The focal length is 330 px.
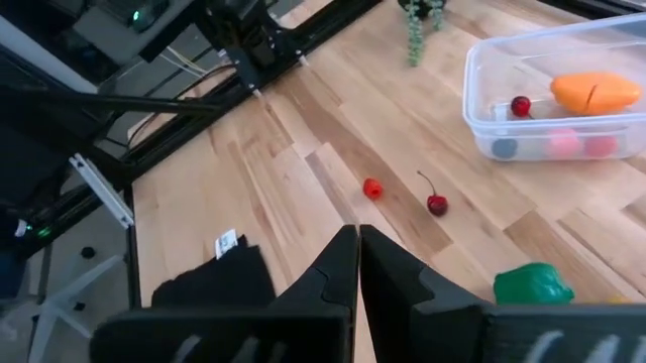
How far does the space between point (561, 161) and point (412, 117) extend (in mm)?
182

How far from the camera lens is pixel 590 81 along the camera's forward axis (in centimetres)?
33.5

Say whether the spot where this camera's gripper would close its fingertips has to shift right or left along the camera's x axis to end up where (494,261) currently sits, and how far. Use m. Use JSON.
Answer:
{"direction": "right", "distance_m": 0.151}

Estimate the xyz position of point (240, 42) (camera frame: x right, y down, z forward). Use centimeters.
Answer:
(-15.8, -25.0, 58.3)

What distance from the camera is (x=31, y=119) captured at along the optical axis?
494 mm

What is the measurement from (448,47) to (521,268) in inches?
13.67

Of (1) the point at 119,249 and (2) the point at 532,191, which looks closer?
(2) the point at 532,191

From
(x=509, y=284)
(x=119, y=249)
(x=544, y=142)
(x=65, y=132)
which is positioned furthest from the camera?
(x=119, y=249)

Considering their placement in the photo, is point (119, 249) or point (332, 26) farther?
point (119, 249)

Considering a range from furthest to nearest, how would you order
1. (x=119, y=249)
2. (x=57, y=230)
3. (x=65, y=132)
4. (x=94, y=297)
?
(x=119, y=249) > (x=94, y=297) > (x=57, y=230) > (x=65, y=132)

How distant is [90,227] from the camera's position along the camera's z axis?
6.640ft

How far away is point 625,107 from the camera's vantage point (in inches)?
12.79

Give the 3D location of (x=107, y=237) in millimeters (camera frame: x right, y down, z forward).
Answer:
(-1298, 319, 1903)

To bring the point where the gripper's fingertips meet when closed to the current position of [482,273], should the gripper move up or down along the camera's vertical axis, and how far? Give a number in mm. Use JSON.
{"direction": "down", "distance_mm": 70}

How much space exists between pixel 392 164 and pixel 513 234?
0.526ft

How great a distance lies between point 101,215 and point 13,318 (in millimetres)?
848

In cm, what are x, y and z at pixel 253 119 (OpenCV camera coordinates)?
(-13.5, -11.4, 58.7)

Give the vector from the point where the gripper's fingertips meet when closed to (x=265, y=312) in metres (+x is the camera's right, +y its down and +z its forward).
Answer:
(-0.017, -0.005, -0.074)

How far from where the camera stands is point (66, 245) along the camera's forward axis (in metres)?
2.020

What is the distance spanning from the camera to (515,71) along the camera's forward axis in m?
0.420

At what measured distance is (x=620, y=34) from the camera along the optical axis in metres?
0.317

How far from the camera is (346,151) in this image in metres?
0.465

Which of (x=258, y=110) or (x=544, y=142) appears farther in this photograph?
(x=258, y=110)

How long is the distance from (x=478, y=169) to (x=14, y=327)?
69.30 inches

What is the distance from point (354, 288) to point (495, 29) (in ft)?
1.730

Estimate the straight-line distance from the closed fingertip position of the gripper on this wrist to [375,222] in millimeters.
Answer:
288

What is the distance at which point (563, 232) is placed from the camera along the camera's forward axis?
310mm
